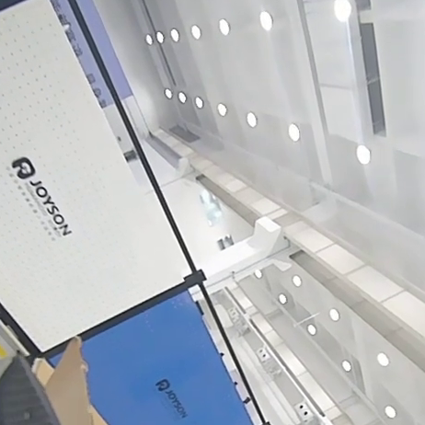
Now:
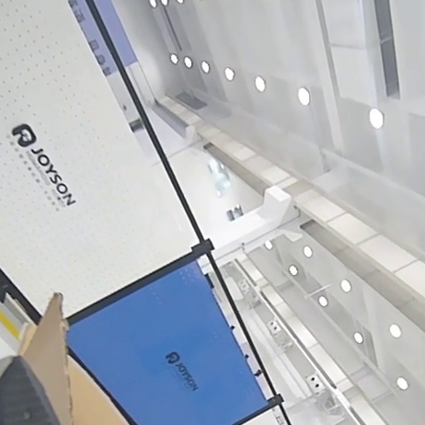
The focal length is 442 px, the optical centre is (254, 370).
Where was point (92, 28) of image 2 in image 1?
[90, 63]
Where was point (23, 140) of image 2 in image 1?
[22, 172]
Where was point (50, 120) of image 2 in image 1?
[49, 153]
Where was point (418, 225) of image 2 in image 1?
[404, 257]
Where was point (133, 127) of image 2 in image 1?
[128, 157]
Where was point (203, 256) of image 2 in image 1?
[195, 285]
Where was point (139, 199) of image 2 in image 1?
[134, 230]
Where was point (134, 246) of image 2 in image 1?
[128, 275]
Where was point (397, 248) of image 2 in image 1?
[384, 279]
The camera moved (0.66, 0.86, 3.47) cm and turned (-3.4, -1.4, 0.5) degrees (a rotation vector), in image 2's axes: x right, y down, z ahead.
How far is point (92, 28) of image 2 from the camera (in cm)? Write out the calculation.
In image 1: (90, 63)
Lens distortion: too large to triangulate
Estimated depth: about 182.8 cm
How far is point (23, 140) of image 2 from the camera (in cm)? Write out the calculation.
In image 1: (22, 172)
Lens distortion: too large to triangulate
Estimated depth: about 197.0 cm
